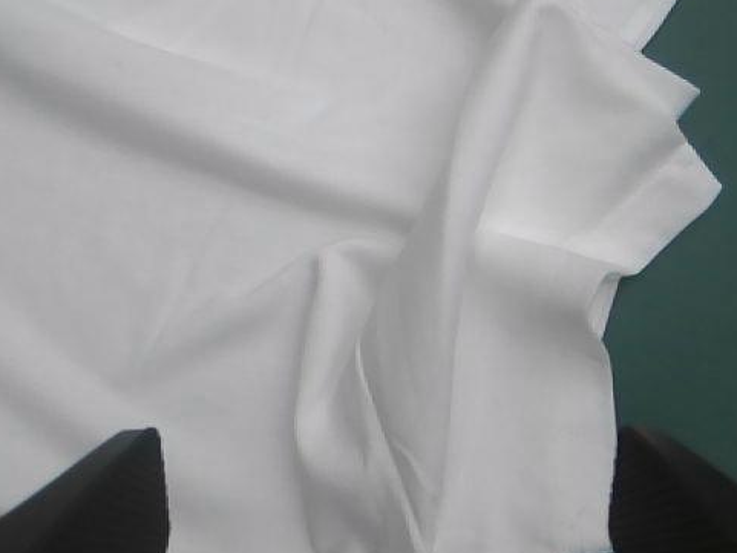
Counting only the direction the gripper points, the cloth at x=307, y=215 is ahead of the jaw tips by 0.178 metres.
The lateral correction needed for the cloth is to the left.
